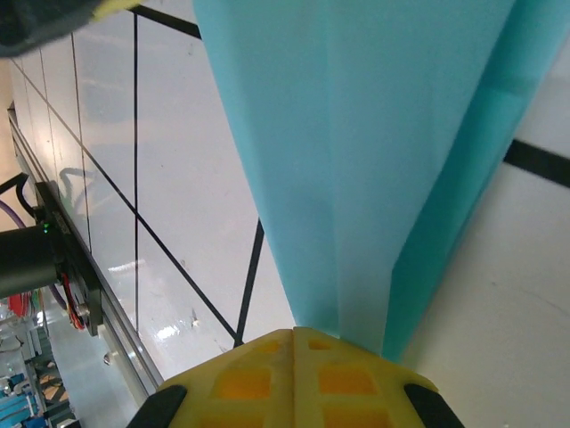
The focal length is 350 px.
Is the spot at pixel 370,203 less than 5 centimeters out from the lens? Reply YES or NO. NO
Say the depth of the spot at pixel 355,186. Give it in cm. 7.8 centimeters
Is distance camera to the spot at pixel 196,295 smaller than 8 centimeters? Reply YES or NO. NO
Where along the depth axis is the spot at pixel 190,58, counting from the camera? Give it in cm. 12.1 centimeters
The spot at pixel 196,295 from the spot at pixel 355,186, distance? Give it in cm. 10.5 centimeters
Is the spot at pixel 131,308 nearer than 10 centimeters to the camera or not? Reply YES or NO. NO
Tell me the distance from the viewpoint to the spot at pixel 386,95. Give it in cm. 6.8 centimeters
